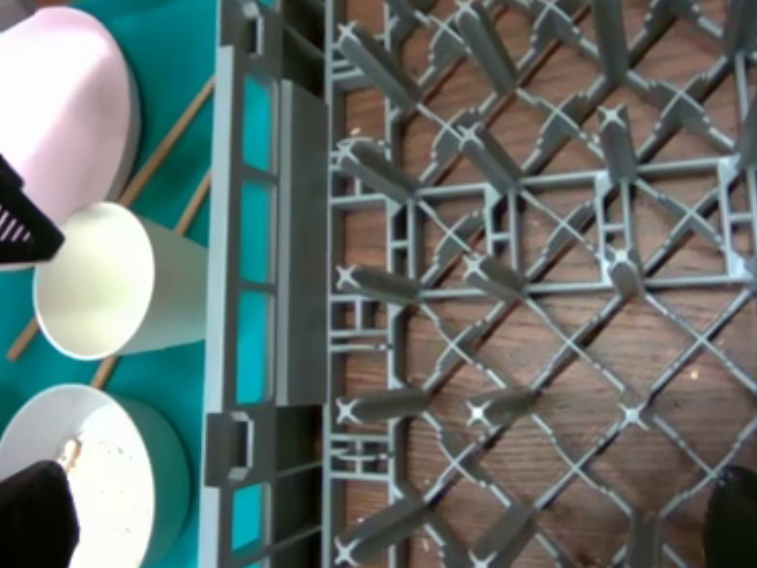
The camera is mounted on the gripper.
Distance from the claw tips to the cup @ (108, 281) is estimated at 270 mm.
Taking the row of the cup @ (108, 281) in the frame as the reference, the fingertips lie below it.
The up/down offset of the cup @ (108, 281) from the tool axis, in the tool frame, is 75 mm down.
